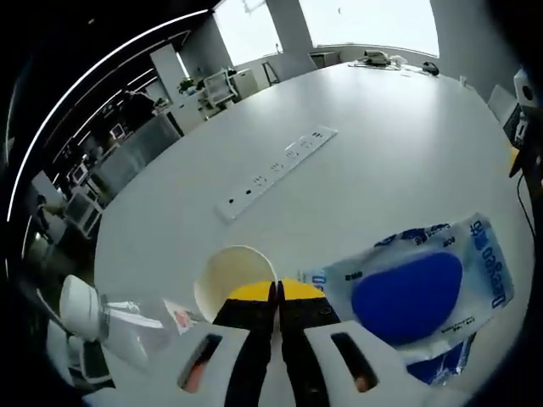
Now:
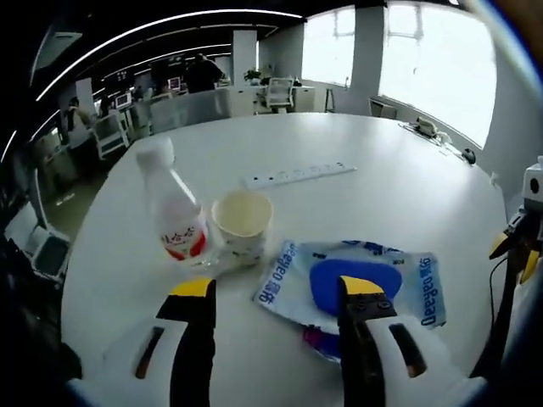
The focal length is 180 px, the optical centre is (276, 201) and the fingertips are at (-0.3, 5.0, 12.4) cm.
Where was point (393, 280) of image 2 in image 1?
[452, 270]
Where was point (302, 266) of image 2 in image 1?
[339, 300]
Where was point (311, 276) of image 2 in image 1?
[356, 309]
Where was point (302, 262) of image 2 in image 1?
[337, 294]
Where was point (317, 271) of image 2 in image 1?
[361, 297]
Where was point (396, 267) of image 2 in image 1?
[449, 250]
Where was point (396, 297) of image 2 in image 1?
[461, 288]
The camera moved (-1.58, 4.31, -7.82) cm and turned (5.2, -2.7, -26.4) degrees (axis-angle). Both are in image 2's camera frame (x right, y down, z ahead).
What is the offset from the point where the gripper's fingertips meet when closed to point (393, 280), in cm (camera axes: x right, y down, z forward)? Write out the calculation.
In image 1: (452, 270)
Lens distortion: too large to triangulate
Depth ≈ 15.5 cm
Right of the camera ≈ 13.0 cm
Down from the camera ≈ 8.8 cm
Offset = (right, down, depth) - fingertips = (13.0, 8.8, 15.5) - (-0.3, 5.0, 12.4) = (13.3, 3.8, 3.1) cm
Between the fingers? no
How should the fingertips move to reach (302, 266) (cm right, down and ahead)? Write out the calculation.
In image 1: (339, 300)
Lens distortion: too large to triangulate
Depth ≈ 21.3 cm
Right of the camera ≈ 3.2 cm
Down from the camera ≈ 8.1 cm
Offset = (right, down, depth) - fingertips = (3.2, 8.1, 21.3) - (-0.3, 5.0, 12.4) = (3.5, 3.1, 8.9) cm
Between the fingers? no
